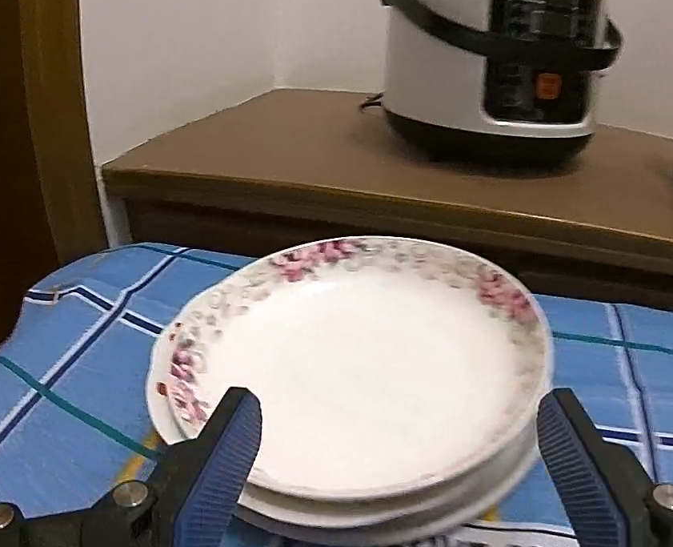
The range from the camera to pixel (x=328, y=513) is 15.6 cm.
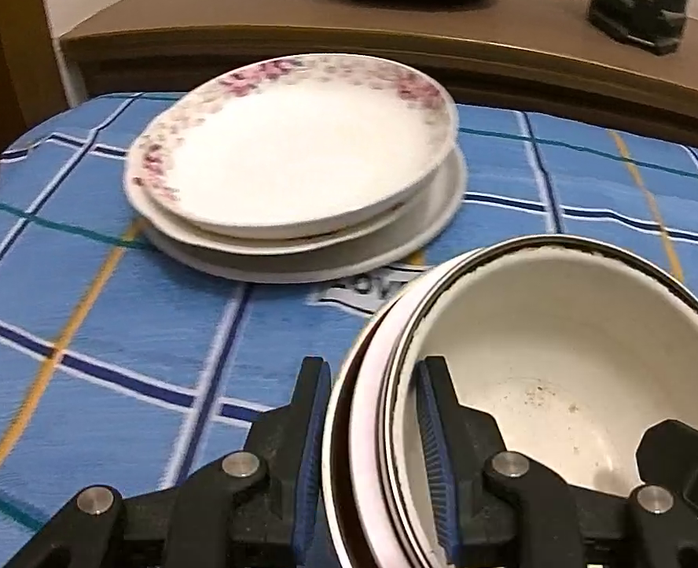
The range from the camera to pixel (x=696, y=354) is 11.4 cm.
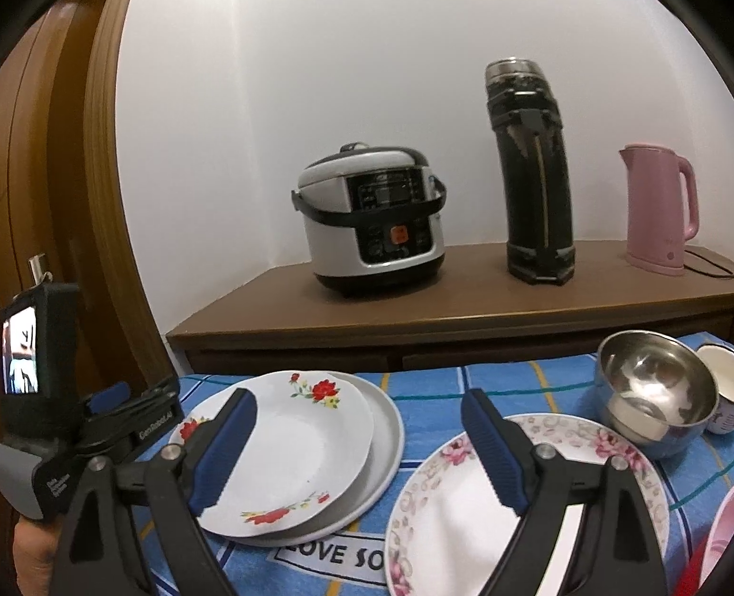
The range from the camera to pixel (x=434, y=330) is 31.2 cm.
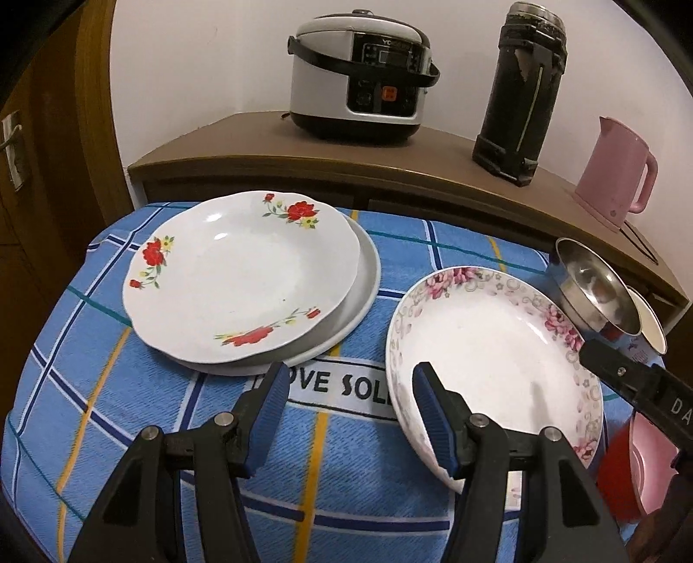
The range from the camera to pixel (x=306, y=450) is 12.1 cm.
